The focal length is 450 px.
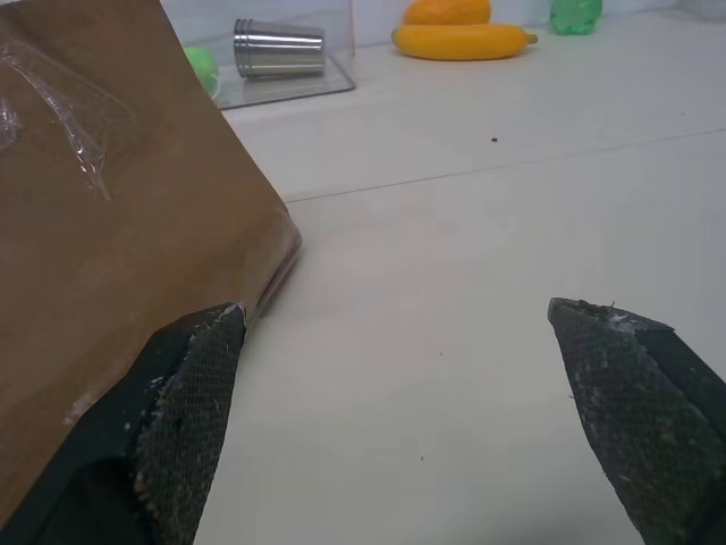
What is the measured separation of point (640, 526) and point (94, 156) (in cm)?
15.8

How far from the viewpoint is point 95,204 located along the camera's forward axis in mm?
131

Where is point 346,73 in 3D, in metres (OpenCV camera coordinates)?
(-0.020, -0.219, 0.482)

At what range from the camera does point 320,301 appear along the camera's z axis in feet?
0.735

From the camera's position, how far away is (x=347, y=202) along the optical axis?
29.3 centimetres

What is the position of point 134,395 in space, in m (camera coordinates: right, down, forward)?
(-0.033, 0.017, 0.064)

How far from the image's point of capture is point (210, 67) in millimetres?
443

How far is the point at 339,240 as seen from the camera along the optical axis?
26.2cm

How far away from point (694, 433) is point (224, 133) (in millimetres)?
185

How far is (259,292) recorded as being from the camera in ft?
0.677

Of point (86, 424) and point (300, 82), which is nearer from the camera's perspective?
point (86, 424)

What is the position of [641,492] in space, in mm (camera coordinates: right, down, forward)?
(44, 34, 71)

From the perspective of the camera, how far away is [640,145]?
332 millimetres

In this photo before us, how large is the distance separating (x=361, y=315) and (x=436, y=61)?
0.439 m

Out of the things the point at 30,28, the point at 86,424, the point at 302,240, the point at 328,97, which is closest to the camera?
the point at 86,424

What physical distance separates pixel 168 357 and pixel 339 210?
0.732ft

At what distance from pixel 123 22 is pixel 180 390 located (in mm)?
132

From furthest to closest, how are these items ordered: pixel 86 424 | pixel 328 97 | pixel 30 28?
pixel 328 97
pixel 30 28
pixel 86 424

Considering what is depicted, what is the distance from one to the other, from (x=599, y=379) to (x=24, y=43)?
0.163 meters

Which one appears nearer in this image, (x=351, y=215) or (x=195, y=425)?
(x=195, y=425)

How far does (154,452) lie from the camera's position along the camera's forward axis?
0.060 meters

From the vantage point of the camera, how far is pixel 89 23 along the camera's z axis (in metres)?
0.132
